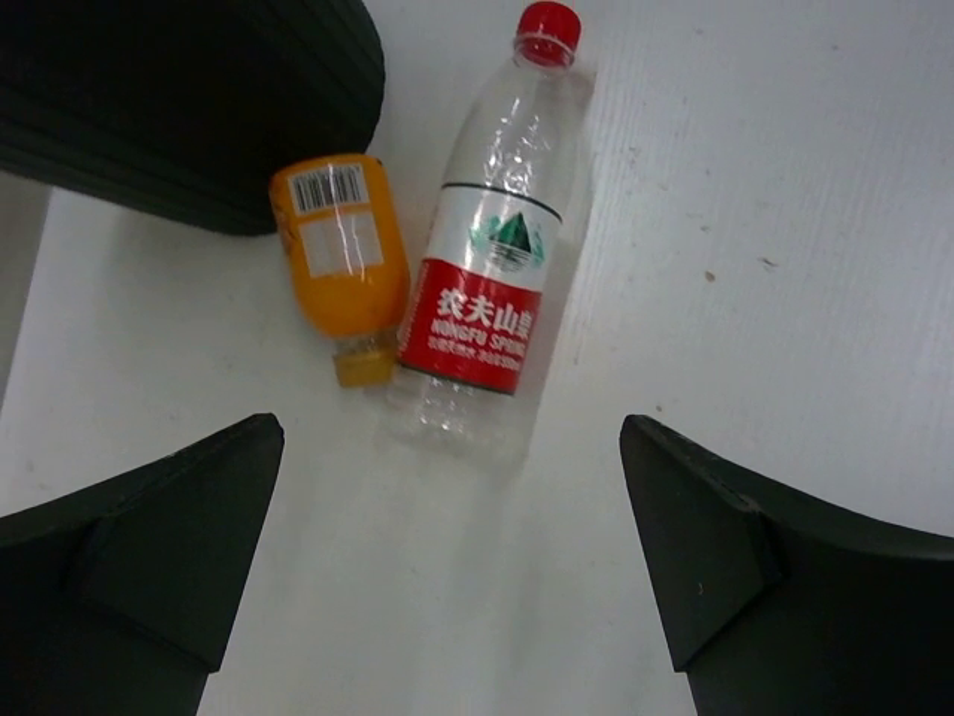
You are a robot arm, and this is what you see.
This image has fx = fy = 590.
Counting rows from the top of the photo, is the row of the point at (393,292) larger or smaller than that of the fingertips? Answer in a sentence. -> The row number is smaller for the point at (393,292).
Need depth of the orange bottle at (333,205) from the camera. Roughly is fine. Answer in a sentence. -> Seen from the camera, the orange bottle lies at a depth of 11 in.
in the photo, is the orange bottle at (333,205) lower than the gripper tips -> No.
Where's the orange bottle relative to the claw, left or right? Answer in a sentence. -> With respect to the fingers, the orange bottle is located on the left.
